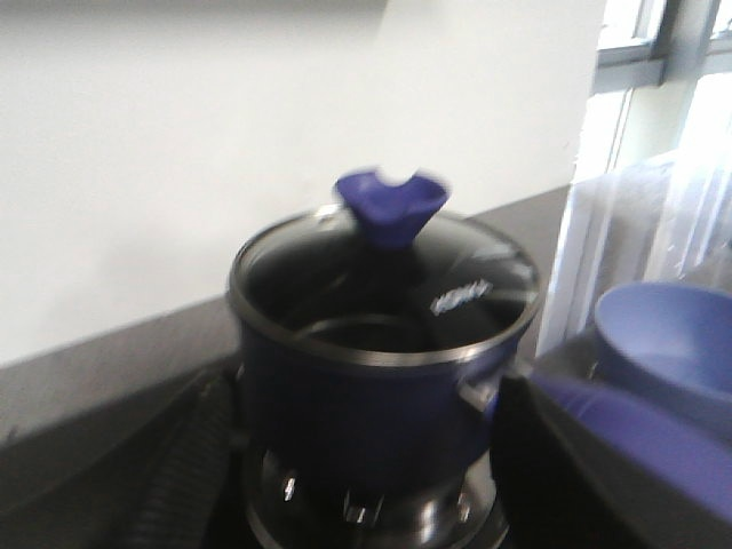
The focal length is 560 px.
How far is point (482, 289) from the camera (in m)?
0.276
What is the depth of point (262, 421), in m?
0.288
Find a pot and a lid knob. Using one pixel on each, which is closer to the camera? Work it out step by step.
Pot: at (378, 302), depth ≈ 26.6 cm
Lid knob: at (392, 212), depth ≈ 29.3 cm
Comparison: 26.6 < 29.3
Closer to the camera: pot
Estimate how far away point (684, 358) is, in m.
0.463
